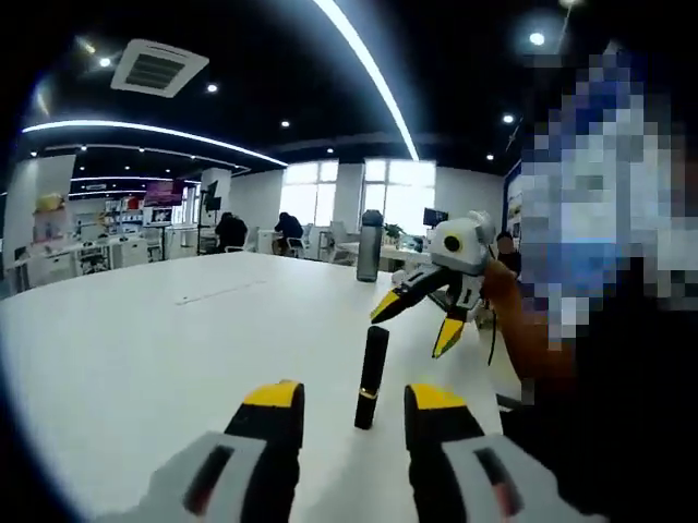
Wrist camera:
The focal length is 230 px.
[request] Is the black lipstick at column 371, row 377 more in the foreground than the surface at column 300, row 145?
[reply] Yes
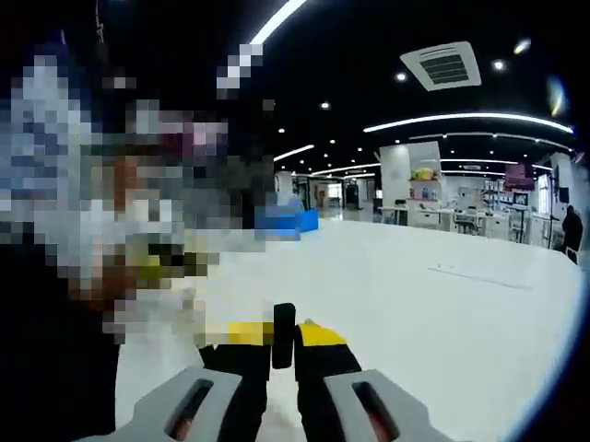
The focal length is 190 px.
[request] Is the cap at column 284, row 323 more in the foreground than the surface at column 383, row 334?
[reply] Yes
